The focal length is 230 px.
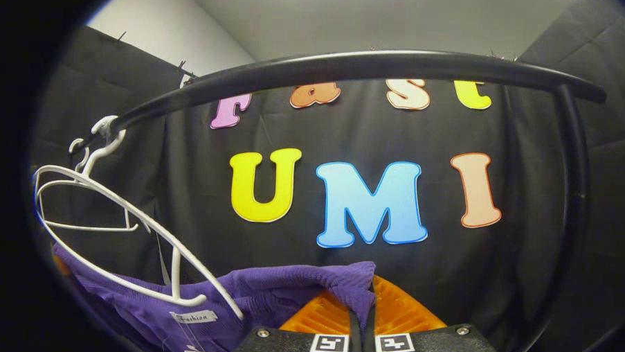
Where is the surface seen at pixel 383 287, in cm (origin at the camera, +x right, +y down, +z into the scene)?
(3.8, 7.4, 10.9)

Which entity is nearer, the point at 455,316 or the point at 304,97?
the point at 455,316

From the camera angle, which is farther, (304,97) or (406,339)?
(304,97)

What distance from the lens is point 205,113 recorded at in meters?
1.045

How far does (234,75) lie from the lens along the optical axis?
118 mm

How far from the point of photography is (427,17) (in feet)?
4.858

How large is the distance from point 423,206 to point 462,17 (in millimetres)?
2337

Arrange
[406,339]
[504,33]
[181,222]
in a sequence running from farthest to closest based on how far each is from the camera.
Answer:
[504,33], [181,222], [406,339]

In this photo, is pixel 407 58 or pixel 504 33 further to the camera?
pixel 504 33

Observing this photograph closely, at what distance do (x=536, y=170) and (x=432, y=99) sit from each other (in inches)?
20.59

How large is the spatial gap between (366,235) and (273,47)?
2.678m

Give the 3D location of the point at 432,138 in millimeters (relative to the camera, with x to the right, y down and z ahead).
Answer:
(424, -156, 701)

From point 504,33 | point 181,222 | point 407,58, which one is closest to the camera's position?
point 407,58

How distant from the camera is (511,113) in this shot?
0.621 meters

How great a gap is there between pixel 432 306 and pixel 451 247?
0.831ft

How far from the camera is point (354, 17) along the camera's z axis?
1697mm

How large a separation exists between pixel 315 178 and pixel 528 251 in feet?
2.785

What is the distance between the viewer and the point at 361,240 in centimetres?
66.6

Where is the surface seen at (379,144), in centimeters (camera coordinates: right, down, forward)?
(23.3, -12.7, 74.6)

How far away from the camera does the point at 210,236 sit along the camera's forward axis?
83.0 cm

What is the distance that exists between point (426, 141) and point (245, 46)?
2.642m

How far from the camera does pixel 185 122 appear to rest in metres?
1.063

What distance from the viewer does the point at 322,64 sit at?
0.350 feet
